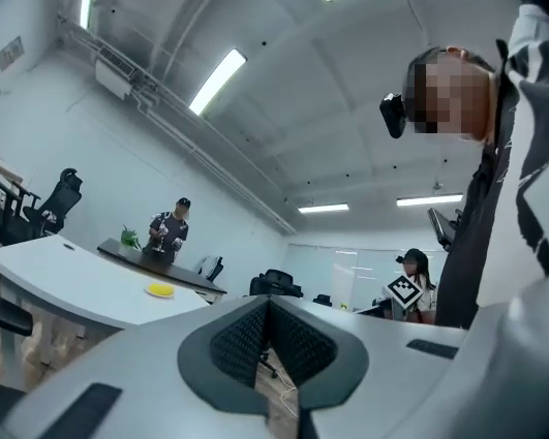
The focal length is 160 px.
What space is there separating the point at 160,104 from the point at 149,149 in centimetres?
102.0

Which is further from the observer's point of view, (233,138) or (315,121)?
(233,138)

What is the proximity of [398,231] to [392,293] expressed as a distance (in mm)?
4065

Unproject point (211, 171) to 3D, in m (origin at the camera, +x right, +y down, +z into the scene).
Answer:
(-1.524, -1.158, 3.522)

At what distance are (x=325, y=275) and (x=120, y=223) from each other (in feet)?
15.168

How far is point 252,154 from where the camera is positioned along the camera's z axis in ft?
12.778

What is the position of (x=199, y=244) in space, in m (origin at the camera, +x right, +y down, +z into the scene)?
(-1.657, 0.555, 3.202)

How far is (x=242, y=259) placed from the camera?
13.198ft

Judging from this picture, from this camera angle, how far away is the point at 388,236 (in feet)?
10.981

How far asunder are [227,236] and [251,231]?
0.766 meters

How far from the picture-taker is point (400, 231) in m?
3.196

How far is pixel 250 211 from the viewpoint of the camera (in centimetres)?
437.2

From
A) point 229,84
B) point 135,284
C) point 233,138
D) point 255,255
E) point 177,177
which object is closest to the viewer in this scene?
point 135,284

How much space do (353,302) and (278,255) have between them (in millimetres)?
2620

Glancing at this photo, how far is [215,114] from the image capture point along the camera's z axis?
2.956m

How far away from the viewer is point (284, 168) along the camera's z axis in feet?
13.303

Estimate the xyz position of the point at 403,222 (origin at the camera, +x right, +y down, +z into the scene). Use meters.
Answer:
(3.160, 0.087, 3.239)

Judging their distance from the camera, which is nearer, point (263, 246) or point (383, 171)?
point (383, 171)

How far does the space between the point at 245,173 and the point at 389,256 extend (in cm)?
412.2

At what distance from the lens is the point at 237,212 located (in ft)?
13.192

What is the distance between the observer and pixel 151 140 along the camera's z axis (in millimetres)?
2473

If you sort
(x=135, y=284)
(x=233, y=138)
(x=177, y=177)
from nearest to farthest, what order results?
(x=135, y=284), (x=177, y=177), (x=233, y=138)

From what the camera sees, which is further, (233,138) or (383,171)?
(233,138)
